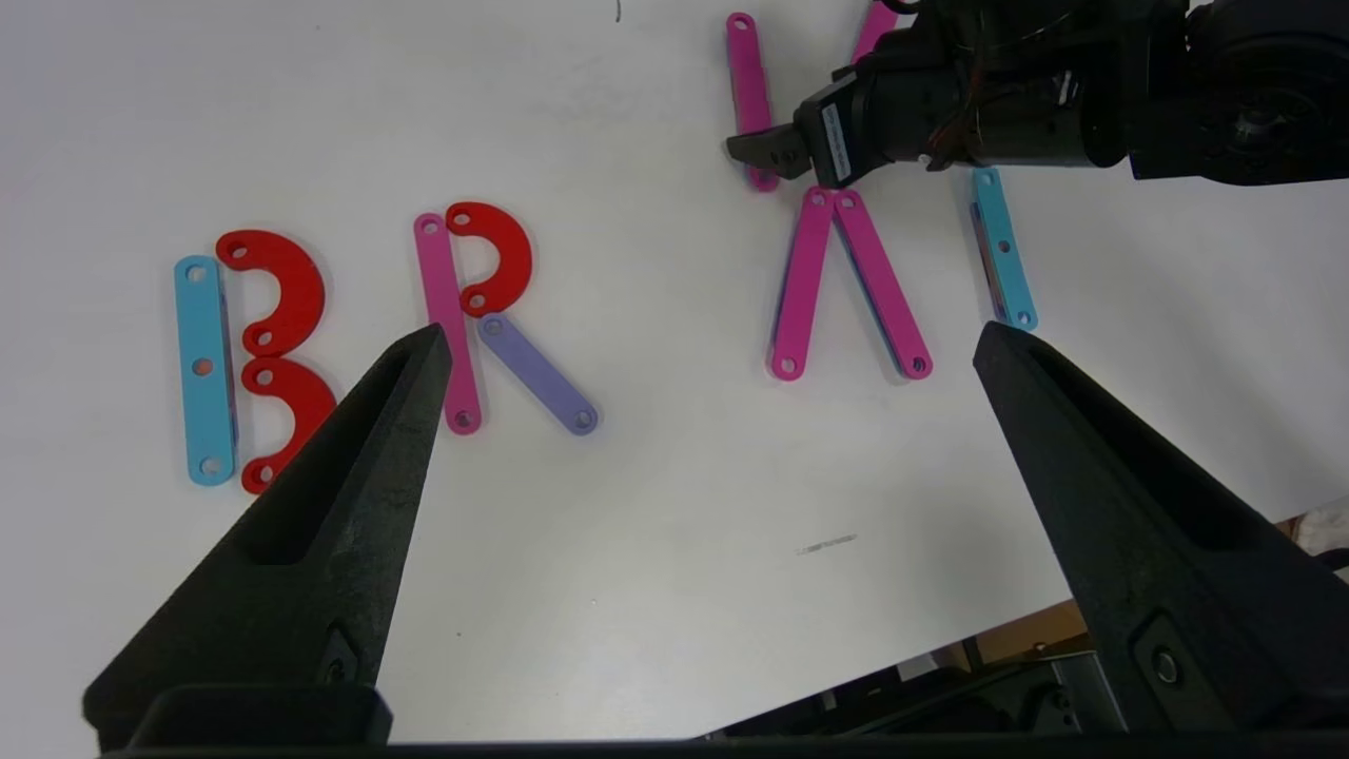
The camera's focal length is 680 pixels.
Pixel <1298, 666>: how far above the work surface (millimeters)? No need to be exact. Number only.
323
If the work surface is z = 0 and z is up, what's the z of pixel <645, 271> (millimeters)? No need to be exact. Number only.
0
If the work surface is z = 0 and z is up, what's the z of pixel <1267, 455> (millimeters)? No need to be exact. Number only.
0
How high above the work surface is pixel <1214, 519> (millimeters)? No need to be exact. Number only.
311
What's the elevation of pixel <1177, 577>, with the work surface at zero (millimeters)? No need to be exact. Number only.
313
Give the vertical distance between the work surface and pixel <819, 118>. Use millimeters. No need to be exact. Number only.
86
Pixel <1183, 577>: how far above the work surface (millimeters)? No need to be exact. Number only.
313
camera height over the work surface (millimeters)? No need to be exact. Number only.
381
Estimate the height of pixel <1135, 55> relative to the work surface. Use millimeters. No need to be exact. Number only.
202
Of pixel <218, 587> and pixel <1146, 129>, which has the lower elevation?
pixel <1146, 129>
